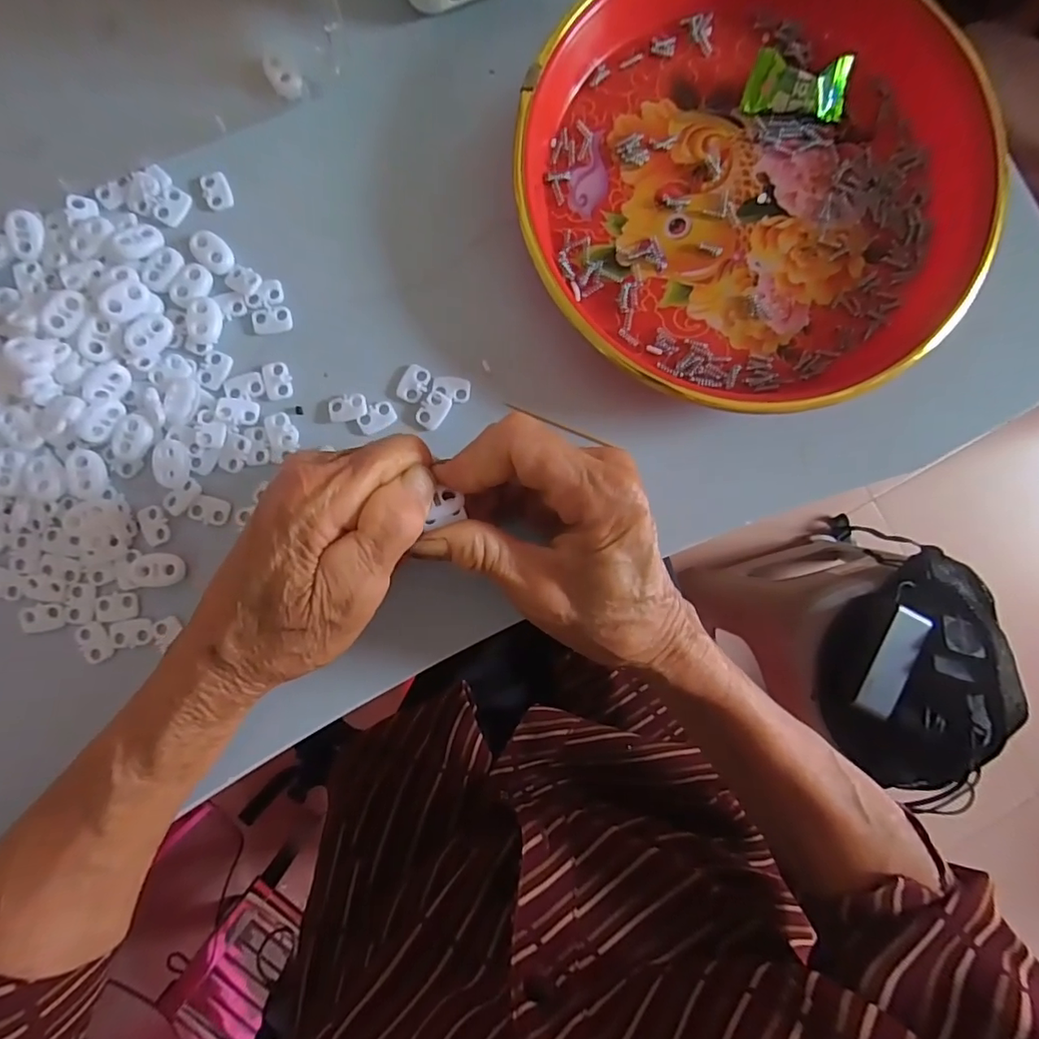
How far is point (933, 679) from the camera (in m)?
0.581
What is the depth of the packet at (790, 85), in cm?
26.8
